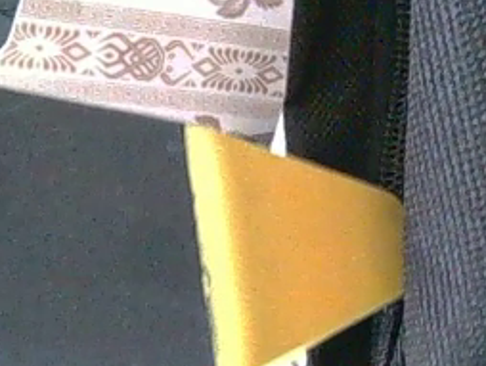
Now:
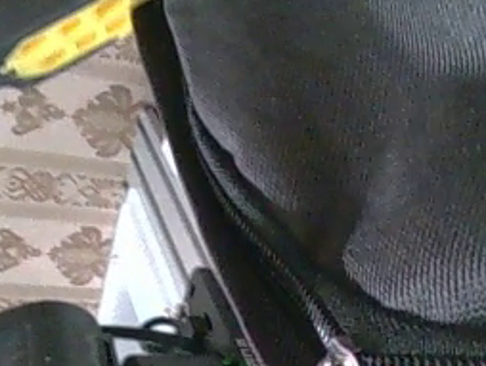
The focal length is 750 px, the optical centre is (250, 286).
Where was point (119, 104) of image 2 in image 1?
hidden
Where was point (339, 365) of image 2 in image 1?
moved
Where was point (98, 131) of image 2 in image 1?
hidden
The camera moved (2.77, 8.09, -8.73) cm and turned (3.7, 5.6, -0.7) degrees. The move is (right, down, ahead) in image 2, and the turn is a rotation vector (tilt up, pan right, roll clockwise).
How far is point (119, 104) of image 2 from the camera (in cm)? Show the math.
In image 1: hidden, so can't triangulate
Estimated depth ≈ 64.3 cm
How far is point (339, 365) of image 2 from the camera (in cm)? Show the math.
In image 1: it moved, so can't triangulate
Estimated depth ≈ 13.4 cm
